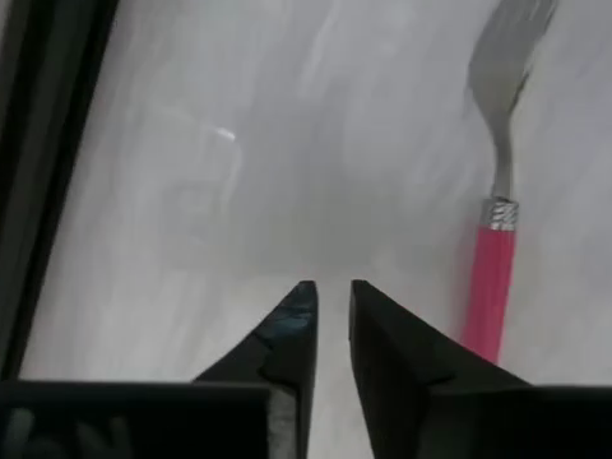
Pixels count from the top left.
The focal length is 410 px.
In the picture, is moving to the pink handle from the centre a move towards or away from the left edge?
Away from.
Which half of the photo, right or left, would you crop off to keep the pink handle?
Left.
